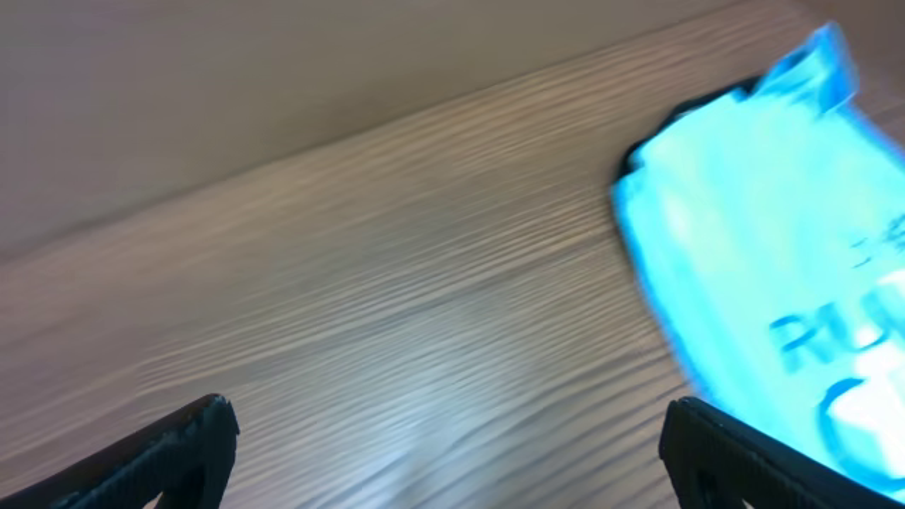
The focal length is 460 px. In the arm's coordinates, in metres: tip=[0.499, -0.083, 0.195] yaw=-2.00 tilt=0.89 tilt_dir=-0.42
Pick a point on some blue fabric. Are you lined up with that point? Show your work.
Blue fabric: at (758, 198)
Where the gripper would land if lowered vertically: (454, 459)
Gap right in the image: about 0.214 m
Gap up in the image: about 0.166 m
Image right, in the arm's axes = (cos(yaw), sin(yaw)) = (cos(-2.00), sin(-2.00)) = (-0.416, -0.909)
Image up, in the arm's axes = (-sin(yaw), cos(yaw)) = (0.909, -0.416)
Move = gap right * image right + gap up * image up = 0.214 * (-0.416, -0.909) + 0.166 * (0.909, -0.416) = (0.062, -0.264) m
New position = tip + move = (0.499, -0.083) + (0.062, -0.264) = (0.561, -0.347) m
Length of the move = sqrt(0.062^2 + (-0.264)^2) = 0.271 m
Lined up (within 0.02 m)? 0.271 >= 0.02, so no
